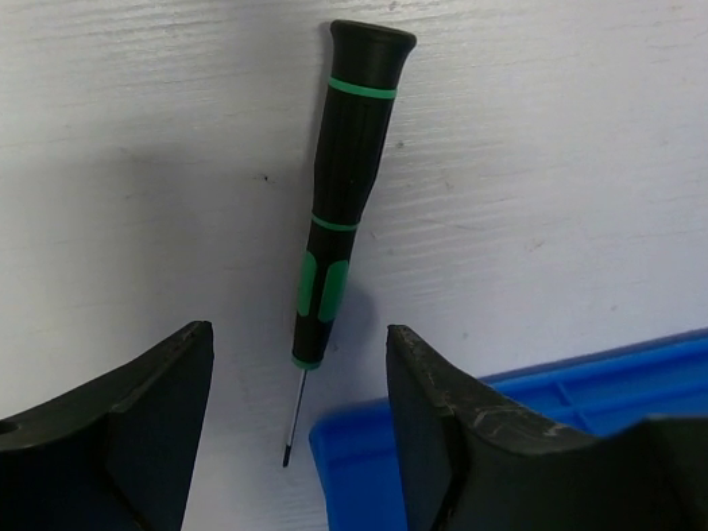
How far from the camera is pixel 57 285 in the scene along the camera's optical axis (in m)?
0.15

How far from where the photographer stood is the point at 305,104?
13.5 cm

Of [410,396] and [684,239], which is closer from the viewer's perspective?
[410,396]

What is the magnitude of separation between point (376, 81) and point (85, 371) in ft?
0.41

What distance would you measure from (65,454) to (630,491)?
0.201 ft

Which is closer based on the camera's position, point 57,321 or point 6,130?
point 6,130

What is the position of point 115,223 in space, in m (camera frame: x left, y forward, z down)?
(0.066, 0.142, -0.012)

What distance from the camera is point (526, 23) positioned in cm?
13.5

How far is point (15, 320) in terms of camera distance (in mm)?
150

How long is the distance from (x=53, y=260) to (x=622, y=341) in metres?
0.18

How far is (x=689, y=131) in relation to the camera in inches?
6.10

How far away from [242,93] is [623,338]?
0.15 m

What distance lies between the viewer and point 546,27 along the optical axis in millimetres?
136

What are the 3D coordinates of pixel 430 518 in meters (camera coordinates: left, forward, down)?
(-0.013, 0.089, 0.042)

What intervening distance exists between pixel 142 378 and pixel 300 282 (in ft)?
0.21

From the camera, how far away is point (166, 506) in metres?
0.10

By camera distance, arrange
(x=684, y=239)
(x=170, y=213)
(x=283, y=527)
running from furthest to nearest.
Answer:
(x=283, y=527) > (x=684, y=239) > (x=170, y=213)

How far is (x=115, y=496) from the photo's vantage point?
3.07 inches

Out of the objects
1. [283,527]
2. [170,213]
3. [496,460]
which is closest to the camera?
[496,460]

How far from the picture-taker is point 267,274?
15.6 centimetres

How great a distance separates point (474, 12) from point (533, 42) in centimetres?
1.8

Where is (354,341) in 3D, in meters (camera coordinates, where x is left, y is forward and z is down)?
(0.000, 0.171, 0.025)

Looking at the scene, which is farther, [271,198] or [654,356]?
[654,356]
